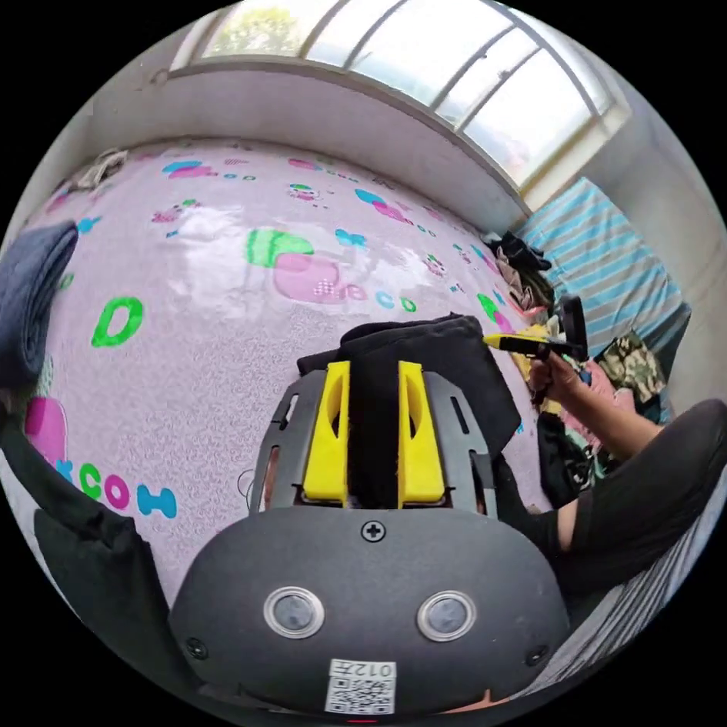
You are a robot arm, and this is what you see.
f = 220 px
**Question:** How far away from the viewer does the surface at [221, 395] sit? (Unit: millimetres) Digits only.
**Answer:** 246

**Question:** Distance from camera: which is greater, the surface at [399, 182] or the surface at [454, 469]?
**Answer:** surface at [399, 182]

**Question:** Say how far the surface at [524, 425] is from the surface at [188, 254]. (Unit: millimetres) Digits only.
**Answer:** 966

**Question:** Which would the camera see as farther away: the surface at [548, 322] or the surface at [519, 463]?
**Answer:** surface at [548, 322]

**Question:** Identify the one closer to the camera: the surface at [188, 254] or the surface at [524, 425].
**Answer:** surface at [188, 254]

